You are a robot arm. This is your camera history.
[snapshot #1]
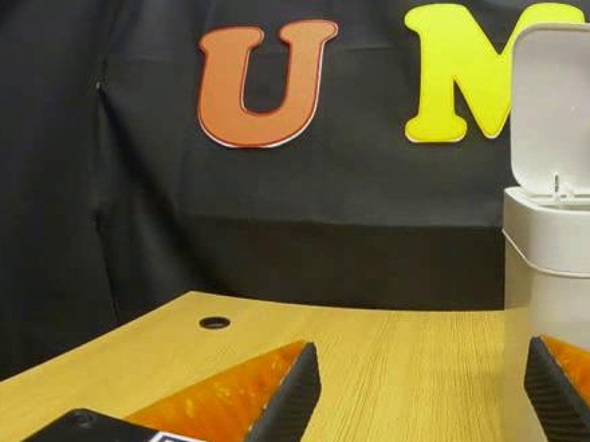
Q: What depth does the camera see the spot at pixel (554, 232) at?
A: 20.6 centimetres
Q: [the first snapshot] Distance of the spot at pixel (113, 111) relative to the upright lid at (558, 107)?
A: 85.2 centimetres
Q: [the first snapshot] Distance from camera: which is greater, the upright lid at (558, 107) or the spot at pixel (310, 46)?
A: the spot at pixel (310, 46)
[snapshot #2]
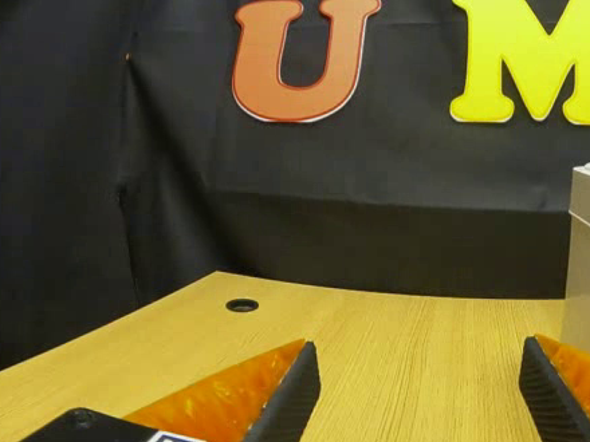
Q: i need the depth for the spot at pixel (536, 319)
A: 53.0 centimetres
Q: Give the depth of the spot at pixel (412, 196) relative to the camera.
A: 66.6 centimetres
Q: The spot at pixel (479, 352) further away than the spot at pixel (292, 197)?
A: no
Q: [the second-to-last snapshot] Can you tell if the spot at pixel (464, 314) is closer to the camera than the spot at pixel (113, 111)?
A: yes
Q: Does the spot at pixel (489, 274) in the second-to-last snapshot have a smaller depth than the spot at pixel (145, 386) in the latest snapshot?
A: no
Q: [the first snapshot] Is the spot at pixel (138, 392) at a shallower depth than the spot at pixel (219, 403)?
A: no
